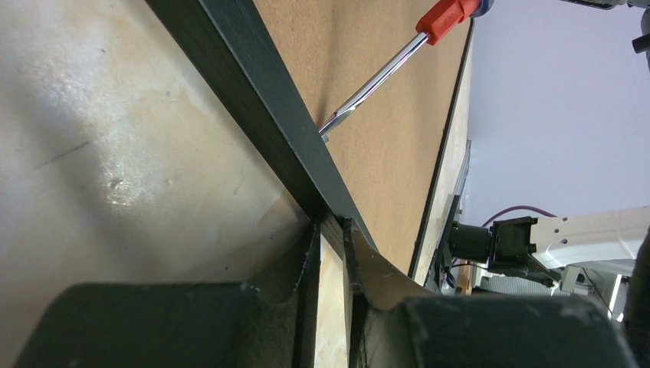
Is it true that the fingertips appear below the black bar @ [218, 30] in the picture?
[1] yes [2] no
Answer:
1
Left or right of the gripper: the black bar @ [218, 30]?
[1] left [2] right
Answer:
1
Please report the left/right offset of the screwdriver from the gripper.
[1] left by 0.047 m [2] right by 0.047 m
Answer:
2
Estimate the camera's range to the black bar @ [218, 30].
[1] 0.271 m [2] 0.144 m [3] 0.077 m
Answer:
3
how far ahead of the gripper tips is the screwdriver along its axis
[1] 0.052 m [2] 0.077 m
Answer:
1
